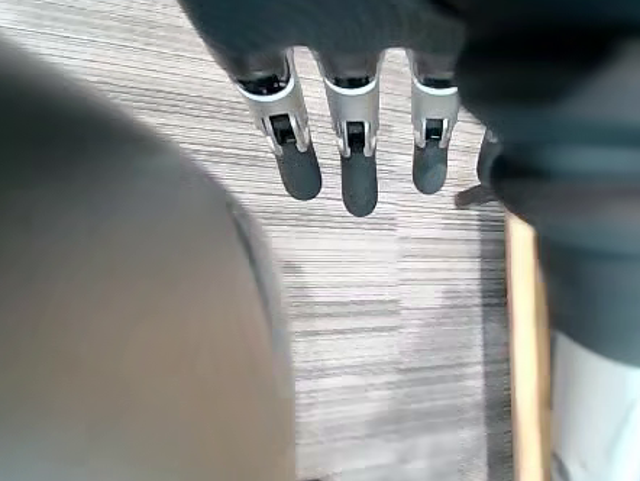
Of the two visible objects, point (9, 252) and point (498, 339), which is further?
point (498, 339)

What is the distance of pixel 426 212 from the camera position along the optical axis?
1.979 feet

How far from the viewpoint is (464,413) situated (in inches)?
23.09

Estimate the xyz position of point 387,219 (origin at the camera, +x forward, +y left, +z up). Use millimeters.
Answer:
(585, -94, 28)

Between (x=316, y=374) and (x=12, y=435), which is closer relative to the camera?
(x=12, y=435)

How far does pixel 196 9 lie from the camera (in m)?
0.082

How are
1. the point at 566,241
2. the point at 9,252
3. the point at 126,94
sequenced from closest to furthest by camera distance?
the point at 566,241
the point at 9,252
the point at 126,94

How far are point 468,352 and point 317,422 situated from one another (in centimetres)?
23.9

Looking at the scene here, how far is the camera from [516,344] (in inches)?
20.66

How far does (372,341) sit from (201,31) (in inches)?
20.05

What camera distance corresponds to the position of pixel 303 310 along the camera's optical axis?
539mm

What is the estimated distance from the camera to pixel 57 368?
0.399 ft

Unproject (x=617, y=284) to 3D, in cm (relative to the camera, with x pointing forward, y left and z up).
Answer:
(5.4, -4.1, -0.6)

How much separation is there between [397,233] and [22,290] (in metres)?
0.495

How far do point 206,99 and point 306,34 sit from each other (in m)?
0.485

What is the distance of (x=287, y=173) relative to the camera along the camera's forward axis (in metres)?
0.178

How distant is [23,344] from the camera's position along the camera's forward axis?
120 millimetres

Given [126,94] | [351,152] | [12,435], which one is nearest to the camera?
[12,435]

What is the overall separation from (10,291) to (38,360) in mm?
21

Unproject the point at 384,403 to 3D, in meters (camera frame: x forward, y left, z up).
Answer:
(0.555, -0.087, -0.217)

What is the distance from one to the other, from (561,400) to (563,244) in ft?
0.120

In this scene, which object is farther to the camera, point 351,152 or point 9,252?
point 351,152

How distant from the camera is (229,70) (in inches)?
4.39
